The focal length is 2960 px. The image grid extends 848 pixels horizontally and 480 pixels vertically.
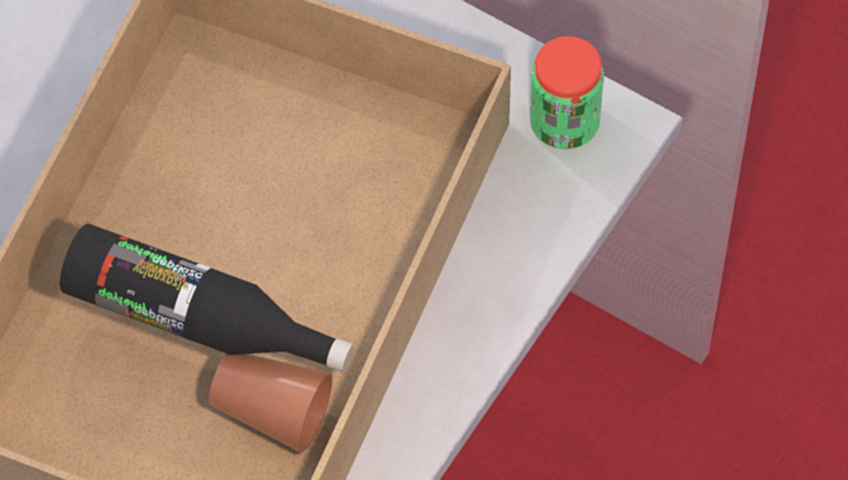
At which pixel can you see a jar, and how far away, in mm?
(566,93), 3074 mm

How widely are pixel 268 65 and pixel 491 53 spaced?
0.244 metres

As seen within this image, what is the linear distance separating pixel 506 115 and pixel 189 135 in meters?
0.343

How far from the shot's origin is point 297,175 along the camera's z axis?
10.374 ft

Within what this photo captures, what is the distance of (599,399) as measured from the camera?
3990 millimetres

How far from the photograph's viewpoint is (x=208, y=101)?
3.207m

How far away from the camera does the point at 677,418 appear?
3976 millimetres

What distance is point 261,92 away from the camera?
321.1 centimetres

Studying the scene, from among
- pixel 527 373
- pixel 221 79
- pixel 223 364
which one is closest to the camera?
pixel 223 364

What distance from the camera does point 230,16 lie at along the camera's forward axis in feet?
10.567

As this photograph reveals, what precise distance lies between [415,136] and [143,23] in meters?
0.316

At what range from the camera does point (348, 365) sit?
3055 mm

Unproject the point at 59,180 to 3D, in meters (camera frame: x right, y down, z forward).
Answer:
(-0.379, -0.062, 3.076)

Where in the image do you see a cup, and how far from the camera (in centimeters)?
(272,397), 295.3 centimeters

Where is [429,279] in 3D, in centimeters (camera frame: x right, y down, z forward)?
(0.6, 4.1, 306.0)

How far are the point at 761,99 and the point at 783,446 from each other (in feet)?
1.772

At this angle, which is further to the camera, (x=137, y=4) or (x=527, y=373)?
(x=527, y=373)

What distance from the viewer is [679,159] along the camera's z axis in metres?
3.598
